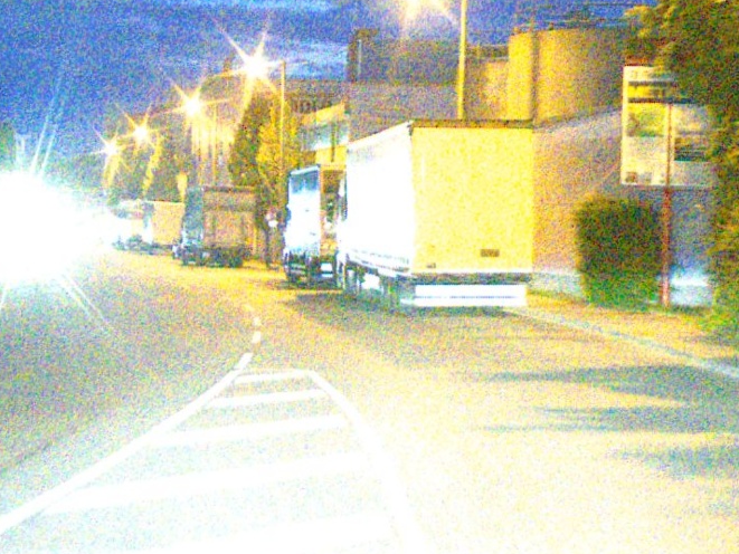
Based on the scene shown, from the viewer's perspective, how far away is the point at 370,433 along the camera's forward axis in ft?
48.7

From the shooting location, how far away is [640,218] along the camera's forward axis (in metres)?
40.1

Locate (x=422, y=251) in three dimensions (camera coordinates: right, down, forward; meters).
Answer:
(1.10, -0.49, 37.62)

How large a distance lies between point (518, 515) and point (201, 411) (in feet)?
21.5

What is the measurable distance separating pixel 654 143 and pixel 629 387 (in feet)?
59.7

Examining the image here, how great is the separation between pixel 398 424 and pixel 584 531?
5.73 meters

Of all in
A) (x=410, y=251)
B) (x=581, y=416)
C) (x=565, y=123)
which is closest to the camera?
(x=581, y=416)

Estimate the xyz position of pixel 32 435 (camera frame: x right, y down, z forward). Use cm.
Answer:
(-272, 122, 1466)

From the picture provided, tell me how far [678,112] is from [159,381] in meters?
19.5

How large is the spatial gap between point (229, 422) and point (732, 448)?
4.33 meters

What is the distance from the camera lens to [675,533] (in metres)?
9.84

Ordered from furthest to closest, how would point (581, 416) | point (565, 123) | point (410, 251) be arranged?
point (565, 123) > point (410, 251) > point (581, 416)

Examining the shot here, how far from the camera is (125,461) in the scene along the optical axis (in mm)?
12827

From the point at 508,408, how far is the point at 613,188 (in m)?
26.5

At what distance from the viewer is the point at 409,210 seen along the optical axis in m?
37.7

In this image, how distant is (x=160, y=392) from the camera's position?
737 inches

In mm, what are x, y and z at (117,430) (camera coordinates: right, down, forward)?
(-2081, 1214, 15026)

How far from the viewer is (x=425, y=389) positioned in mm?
19359

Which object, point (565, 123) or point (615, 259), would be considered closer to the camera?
point (615, 259)

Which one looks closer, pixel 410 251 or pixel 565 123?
pixel 410 251

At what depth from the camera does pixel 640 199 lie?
41247 mm

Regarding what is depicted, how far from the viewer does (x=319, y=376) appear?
21.0 m
